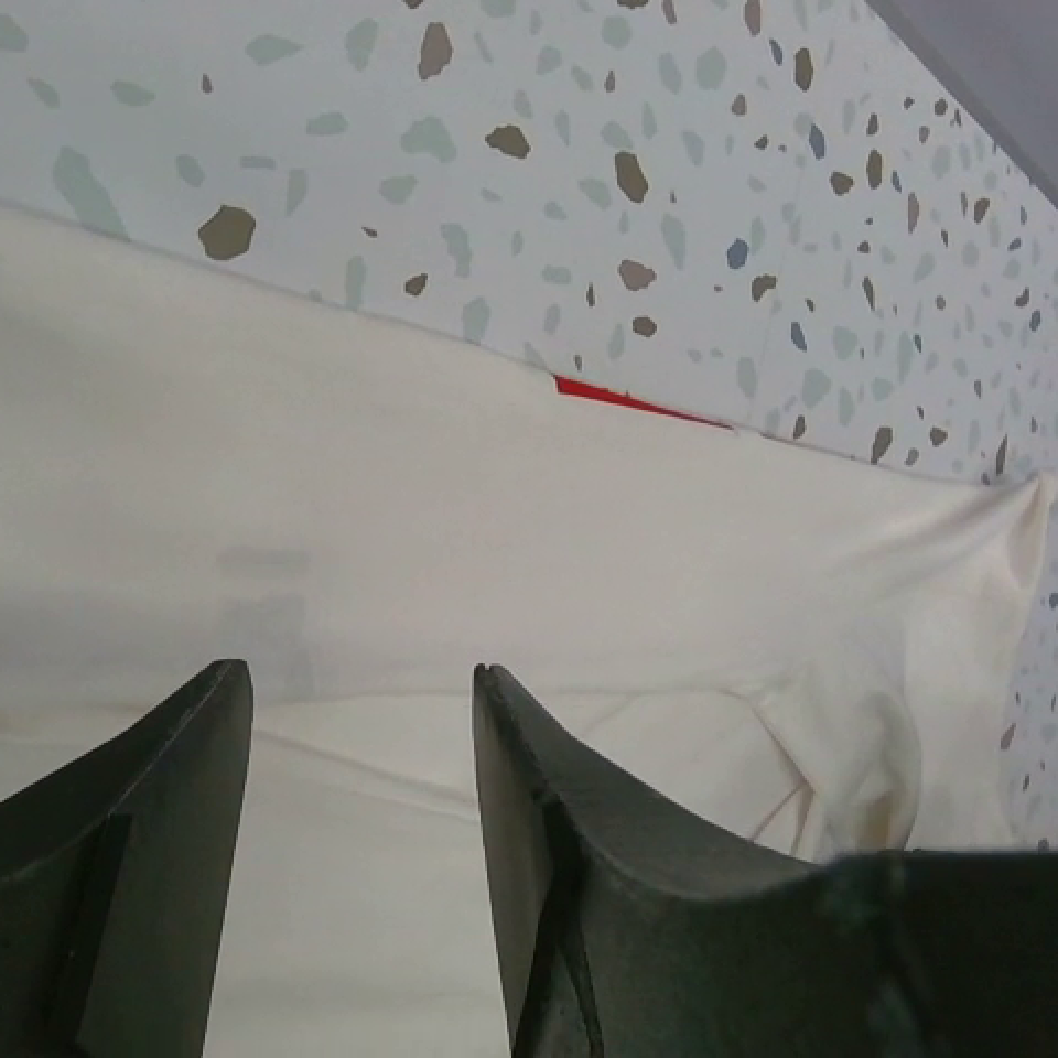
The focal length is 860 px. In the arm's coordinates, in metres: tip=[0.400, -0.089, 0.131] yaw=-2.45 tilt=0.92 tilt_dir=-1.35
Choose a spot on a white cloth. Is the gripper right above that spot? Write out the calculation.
White cloth: pixel (87, 468)
Where the gripper would land: (159, 597)
Error right in the image ≈ -0.020 m
Error up in the image ≈ 0.037 m
Image right, in the arm's axes = (cos(yaw), sin(yaw)) = (cos(-2.45), sin(-2.45)) = (-0.770, -0.638)
Image up, in the arm's axes = (-sin(yaw), cos(yaw)) = (0.638, -0.770)
Move = error right × image right + error up × image up = -0.020 × (-0.770, -0.638) + 0.037 × (0.638, -0.770) = (0.039, -0.016) m
Target = tip + move = (0.400, -0.089) + (0.039, -0.016) = (0.439, -0.105) m
Length of the move = √(0.039² + (-0.016)²) = 0.042 m
Lined up (within 0.02 m)? 0.042 ≥ 0.02, so no
